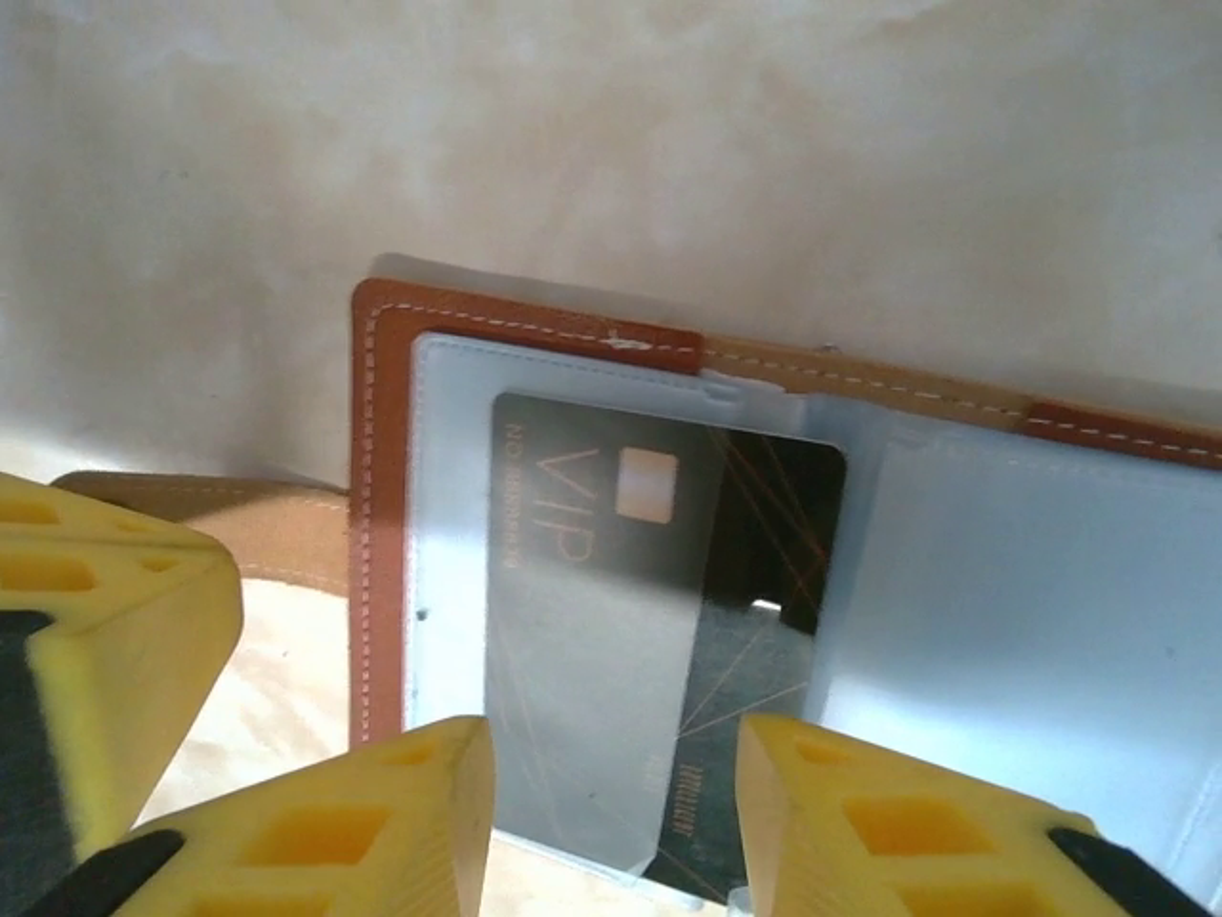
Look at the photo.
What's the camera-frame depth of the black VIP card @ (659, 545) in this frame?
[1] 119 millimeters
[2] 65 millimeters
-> 1
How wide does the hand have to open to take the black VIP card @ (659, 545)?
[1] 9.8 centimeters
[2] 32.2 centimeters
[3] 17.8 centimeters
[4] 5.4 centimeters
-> 4
